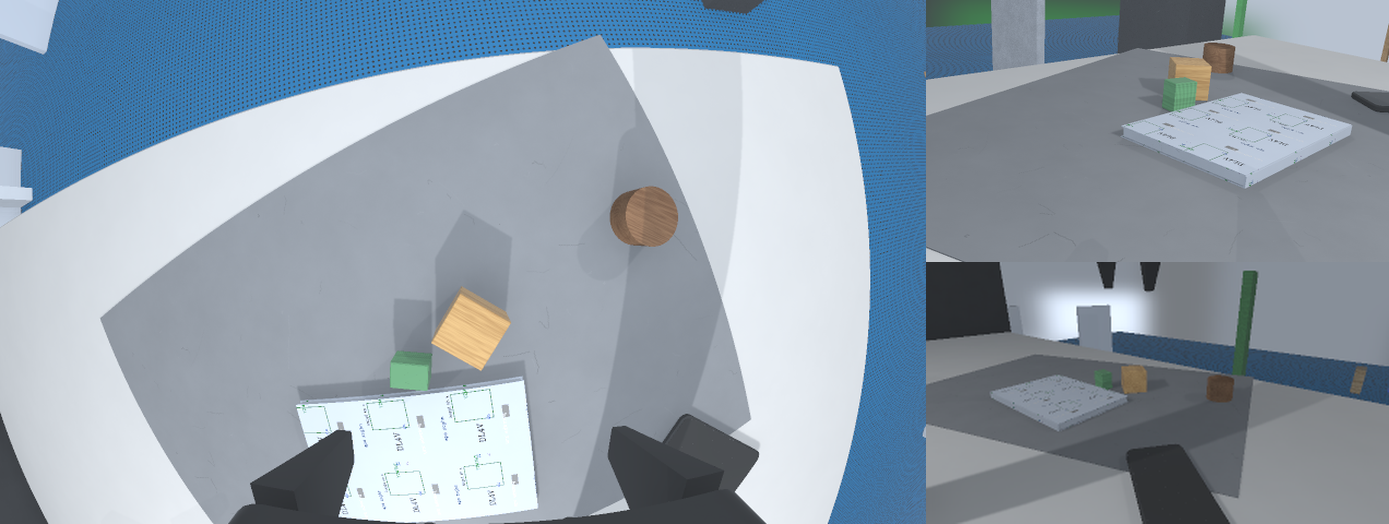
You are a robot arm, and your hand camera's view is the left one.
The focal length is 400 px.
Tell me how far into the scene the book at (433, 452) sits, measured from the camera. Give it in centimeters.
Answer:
32.9 cm
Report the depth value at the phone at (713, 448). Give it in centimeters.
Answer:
33.0 cm
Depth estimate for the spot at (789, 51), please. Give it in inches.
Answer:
40.5 in
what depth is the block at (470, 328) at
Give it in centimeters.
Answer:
28.9 cm
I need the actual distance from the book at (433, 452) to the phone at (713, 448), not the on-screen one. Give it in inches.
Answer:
11.4 in
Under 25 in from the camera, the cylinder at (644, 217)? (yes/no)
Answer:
Yes
